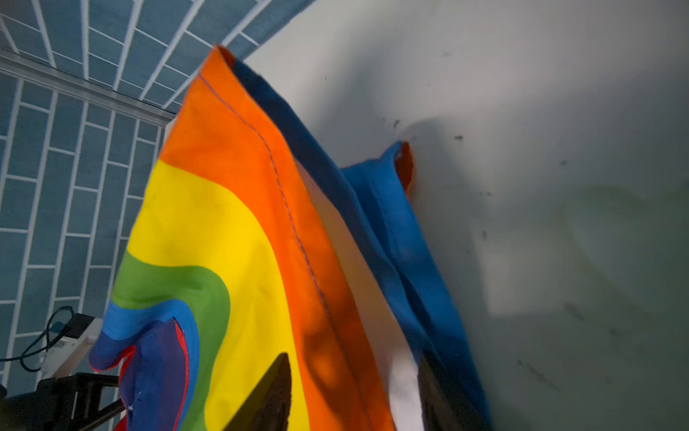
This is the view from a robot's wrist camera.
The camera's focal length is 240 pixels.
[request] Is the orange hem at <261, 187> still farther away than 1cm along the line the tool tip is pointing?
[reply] Yes
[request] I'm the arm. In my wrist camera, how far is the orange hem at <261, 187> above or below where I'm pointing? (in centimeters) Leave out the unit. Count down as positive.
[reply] -5.6
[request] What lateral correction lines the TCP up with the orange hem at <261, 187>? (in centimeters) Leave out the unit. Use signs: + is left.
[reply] 3.3
